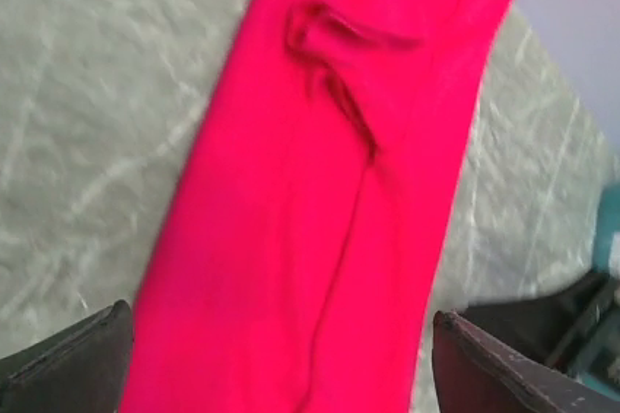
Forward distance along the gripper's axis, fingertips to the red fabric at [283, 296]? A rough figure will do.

14cm

